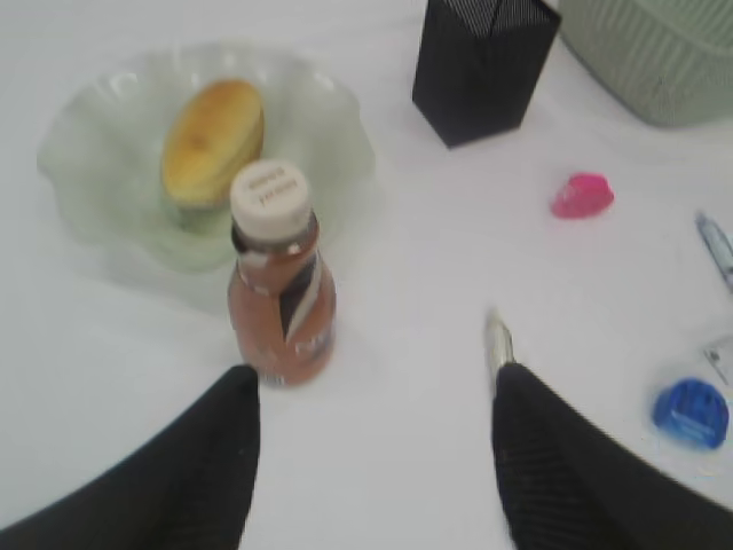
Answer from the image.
**Question:** Estimate the camera's range to the point at 336,220. Reply in plain English.
**Answer:** In this image, the depth of the point at 336,220 is roughly 42.2 cm.

**Question:** Please identify which of the point at 128,394 and the coffee at 280,276 is nearest the camera. Reply in plain English.
**Answer:** Between the point at 128,394 and the coffee at 280,276, the one more in the foreground is the coffee at 280,276.

**Question:** What's the depth of the point at 44,397 in this frame? Reply in plain English.
**Answer:** Measured from the camera, the point at 44,397 is 33.5 cm away.

**Question:** What's the z-distance of the point at 662,209 from the camera? Reply in plain English.
**Answer:** The camera's distance to the point at 662,209 comes out to 44.5 cm.

**Question:** Distance, the coffee at 280,276 to the point at 336,220? Reply in plain English.
**Answer:** The 3D distance between the coffee at 280,276 and the point at 336,220 comes to 17.8 cm.

**Question:** Estimate depth: the point at 118,511. Reply in plain English.
**Answer:** The camera's distance to the point at 118,511 comes out to 6.9 cm.

**Question:** Range to the point at 639,470? Reply in plain English.
**Answer:** The distance from the camera to the point at 639,470 is 7.9 cm.

